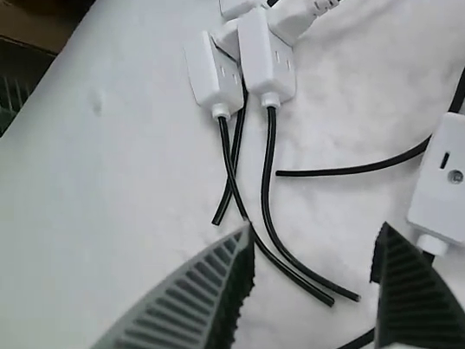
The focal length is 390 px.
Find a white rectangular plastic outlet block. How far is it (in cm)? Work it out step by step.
Location: (214, 74)
Endpoints: (201, 32), (223, 103)
Size in pixels = sqrt((223 - 201)**2 + (103 - 32)**2) = 74 px
Actual size ~ 4.7 cm
Distance from the camera = focal length * actual size / size in pixels = 390 * 4.7 / 74 = 24.8 cm
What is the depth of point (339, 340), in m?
0.186
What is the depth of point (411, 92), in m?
0.191
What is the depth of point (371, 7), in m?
0.213
